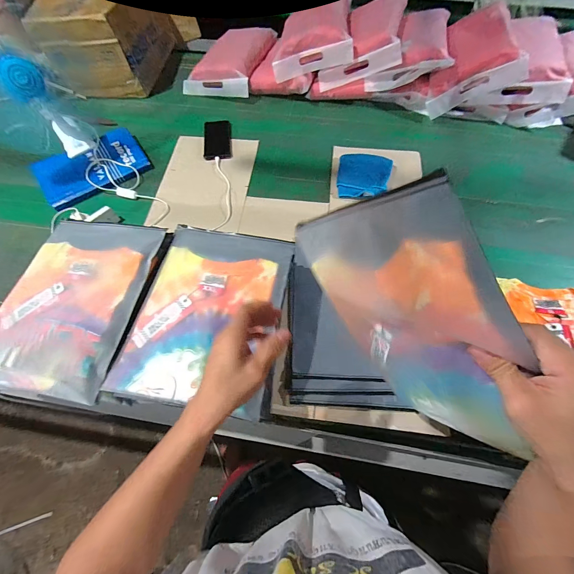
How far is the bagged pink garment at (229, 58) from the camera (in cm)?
98.8
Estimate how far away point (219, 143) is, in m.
0.87
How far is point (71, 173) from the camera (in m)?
0.82
